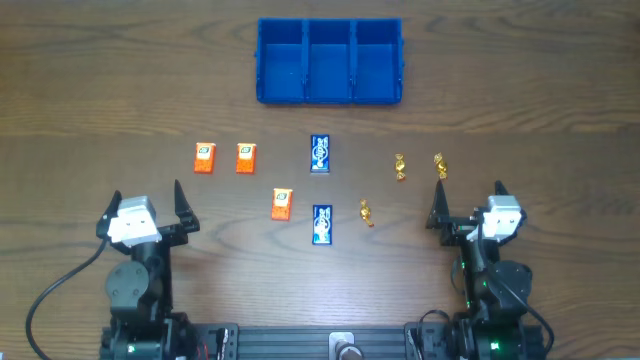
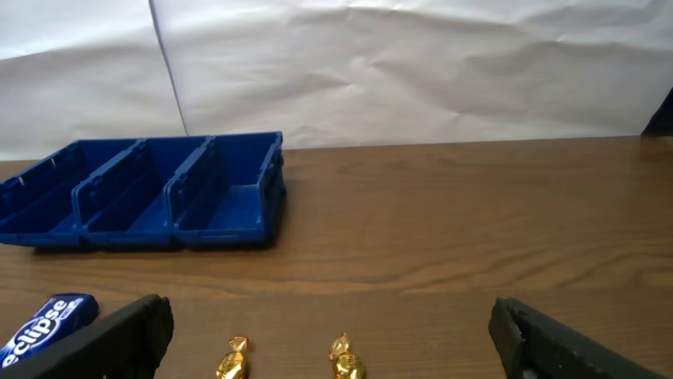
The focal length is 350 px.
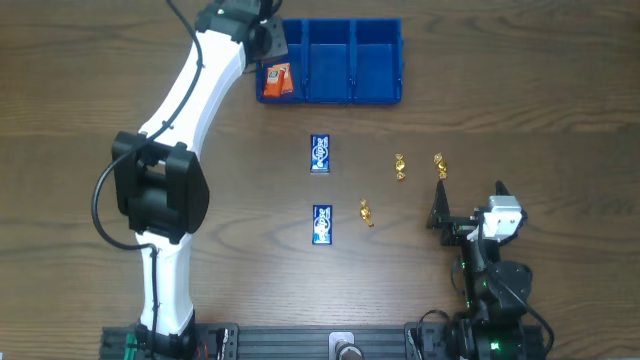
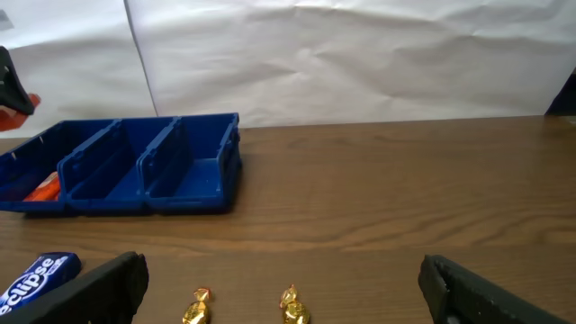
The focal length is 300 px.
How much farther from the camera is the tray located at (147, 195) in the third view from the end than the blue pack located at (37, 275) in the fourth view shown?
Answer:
18.6cm
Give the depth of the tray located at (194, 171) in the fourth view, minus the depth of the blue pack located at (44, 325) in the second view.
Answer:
19.4cm
